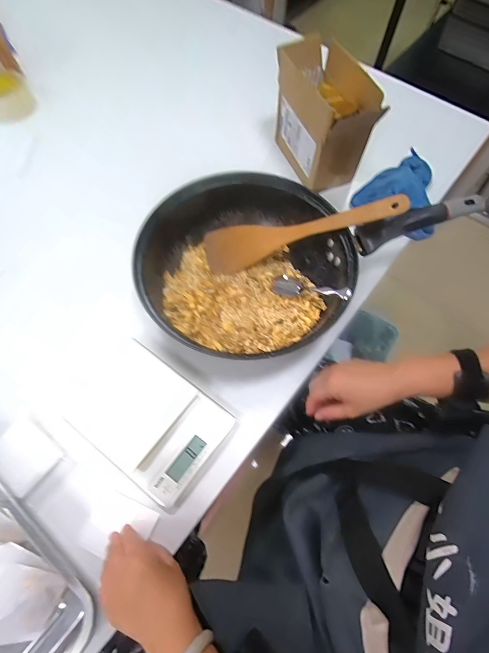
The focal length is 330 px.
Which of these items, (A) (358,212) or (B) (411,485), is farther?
(A) (358,212)

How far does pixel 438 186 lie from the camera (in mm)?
1104

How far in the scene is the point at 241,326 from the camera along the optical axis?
19.58 inches

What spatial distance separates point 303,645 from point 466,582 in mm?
223

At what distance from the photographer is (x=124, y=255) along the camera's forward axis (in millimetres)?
589

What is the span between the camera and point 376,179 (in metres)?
0.673

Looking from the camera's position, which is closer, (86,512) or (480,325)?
(86,512)

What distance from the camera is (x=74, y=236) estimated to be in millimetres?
637

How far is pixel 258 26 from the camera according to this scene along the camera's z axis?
0.821 metres

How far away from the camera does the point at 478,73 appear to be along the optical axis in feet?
4.994

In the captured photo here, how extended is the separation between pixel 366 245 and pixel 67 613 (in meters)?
0.637

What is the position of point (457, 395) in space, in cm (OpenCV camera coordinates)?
(25.0, 8.1, 38.8)

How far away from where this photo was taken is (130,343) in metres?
0.519

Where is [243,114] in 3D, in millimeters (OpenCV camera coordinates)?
(-2, -471, 768)

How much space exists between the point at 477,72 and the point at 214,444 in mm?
1971

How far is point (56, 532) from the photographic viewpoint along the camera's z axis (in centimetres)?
42.1

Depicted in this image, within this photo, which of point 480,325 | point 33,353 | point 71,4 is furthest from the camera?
point 480,325

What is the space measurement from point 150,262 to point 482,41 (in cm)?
169.8

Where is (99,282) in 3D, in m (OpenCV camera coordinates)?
(-0.242, -0.071, 0.562)

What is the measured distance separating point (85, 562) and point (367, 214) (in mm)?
605

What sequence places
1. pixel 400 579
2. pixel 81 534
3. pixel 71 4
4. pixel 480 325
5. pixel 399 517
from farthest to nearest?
pixel 480 325, pixel 71 4, pixel 81 534, pixel 399 517, pixel 400 579

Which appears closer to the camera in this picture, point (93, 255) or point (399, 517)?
point (399, 517)

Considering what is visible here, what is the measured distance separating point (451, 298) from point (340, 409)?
5.401 feet
